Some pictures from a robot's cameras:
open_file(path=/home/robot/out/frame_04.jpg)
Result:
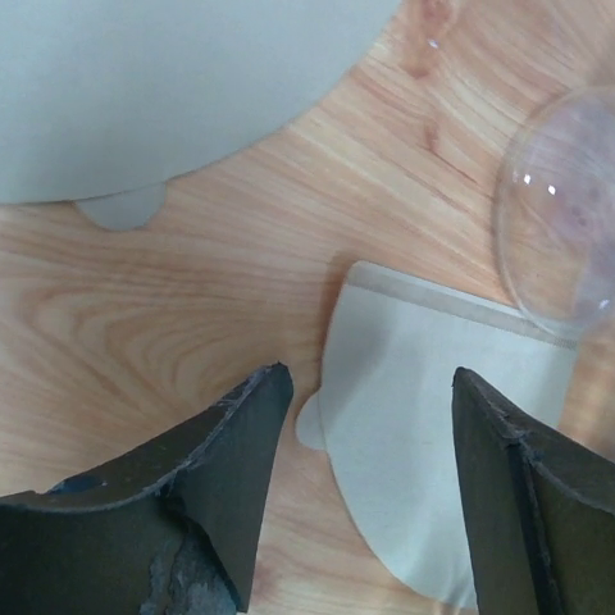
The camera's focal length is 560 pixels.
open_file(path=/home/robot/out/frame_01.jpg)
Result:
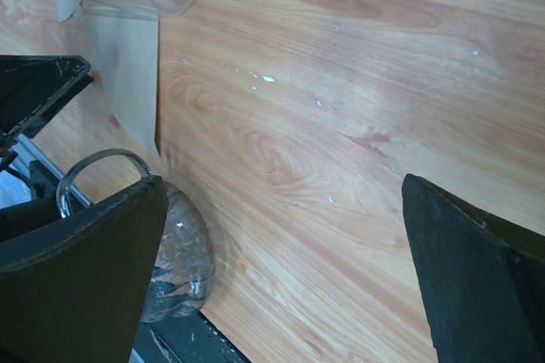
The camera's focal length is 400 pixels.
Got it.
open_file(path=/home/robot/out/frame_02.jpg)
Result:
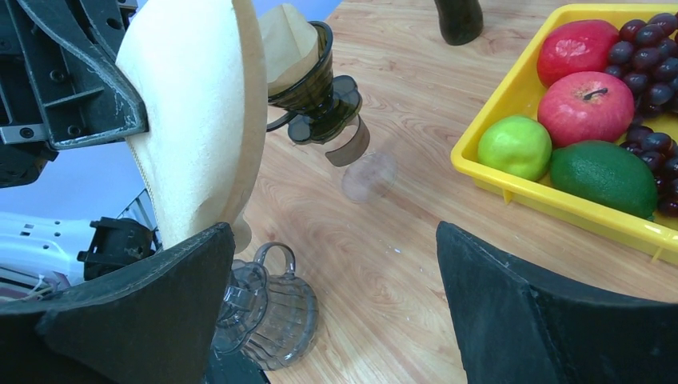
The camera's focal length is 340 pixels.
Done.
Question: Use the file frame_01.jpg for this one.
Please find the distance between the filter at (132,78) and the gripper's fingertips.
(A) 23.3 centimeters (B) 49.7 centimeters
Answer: A

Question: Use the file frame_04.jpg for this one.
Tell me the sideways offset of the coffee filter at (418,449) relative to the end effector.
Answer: right by 1.8 centimeters

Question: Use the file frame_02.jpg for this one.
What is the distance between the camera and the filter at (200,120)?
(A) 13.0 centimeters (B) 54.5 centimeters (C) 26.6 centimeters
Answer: A

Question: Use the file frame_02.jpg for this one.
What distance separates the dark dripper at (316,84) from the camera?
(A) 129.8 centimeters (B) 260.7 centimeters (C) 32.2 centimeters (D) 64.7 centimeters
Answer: C

